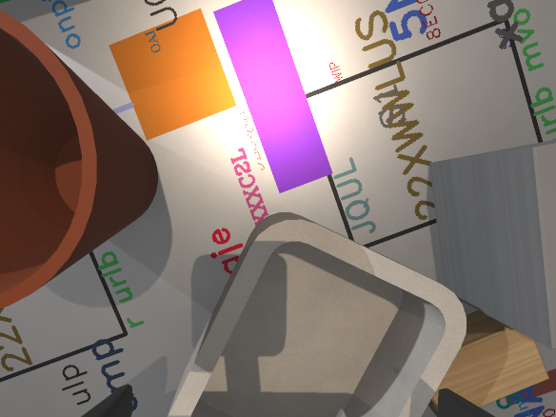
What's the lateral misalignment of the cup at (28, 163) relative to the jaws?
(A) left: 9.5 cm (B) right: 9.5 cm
(A) left: 9.5 cm

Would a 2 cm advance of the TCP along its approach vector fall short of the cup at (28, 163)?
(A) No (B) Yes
(B) Yes

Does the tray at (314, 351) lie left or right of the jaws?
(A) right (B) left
(A) right

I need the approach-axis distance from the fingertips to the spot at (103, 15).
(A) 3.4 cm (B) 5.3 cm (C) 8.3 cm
(B) 5.3 cm

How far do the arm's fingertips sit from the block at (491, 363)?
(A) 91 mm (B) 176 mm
(A) 91 mm

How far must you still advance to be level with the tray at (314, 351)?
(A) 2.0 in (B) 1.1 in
(A) 2.0 in

